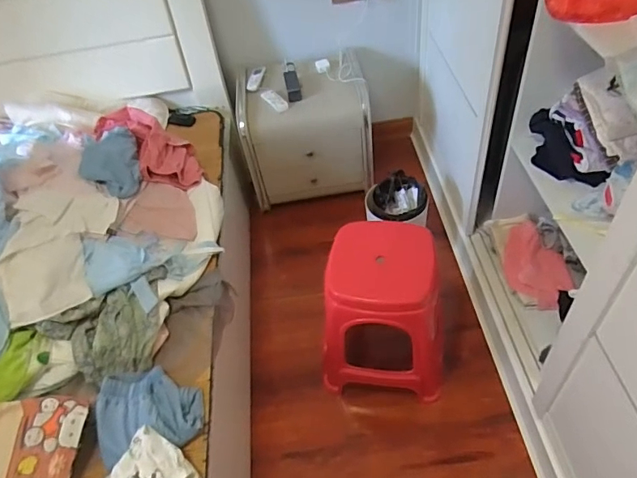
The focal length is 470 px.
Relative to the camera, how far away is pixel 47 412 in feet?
3.04

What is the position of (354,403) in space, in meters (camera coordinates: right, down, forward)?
(0.104, 0.472, 1.349)

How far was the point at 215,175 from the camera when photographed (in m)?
1.58

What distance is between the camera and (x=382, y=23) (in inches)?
71.23

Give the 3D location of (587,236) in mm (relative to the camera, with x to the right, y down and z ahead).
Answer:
(604, -5, 1054)

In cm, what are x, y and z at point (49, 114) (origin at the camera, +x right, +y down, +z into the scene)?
(-92.1, -42.7, 160.7)

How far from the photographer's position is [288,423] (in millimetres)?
1361

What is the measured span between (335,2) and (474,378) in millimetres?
1392

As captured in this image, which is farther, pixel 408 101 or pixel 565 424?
pixel 408 101

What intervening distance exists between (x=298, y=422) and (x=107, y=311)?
62.8 centimetres

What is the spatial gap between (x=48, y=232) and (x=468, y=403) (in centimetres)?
119.2

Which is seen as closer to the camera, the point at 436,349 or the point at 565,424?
the point at 565,424

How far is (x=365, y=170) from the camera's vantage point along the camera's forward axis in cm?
175.8

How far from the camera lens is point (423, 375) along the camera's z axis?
1205 millimetres

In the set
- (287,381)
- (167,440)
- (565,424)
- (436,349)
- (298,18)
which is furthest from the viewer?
(298,18)

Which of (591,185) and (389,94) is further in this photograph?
(389,94)

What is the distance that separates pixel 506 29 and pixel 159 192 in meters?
1.02

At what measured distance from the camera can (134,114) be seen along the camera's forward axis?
5.173 feet

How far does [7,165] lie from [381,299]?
3.420 ft

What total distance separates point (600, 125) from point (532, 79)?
0.770ft

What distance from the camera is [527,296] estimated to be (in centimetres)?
140.2

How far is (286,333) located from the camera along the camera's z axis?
159.8 cm

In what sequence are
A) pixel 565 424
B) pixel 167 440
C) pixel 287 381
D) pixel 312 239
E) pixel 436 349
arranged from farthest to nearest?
1. pixel 312 239
2. pixel 287 381
3. pixel 436 349
4. pixel 565 424
5. pixel 167 440
